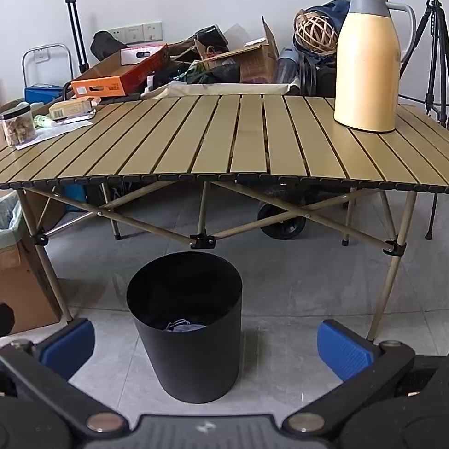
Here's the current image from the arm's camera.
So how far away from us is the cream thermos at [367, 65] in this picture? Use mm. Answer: 559 mm
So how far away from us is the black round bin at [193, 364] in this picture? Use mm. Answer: 612 mm
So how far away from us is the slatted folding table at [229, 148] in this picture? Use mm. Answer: 583 mm
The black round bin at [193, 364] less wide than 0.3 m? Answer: Yes
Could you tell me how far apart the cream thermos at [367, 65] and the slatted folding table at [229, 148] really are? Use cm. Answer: 33.5 cm
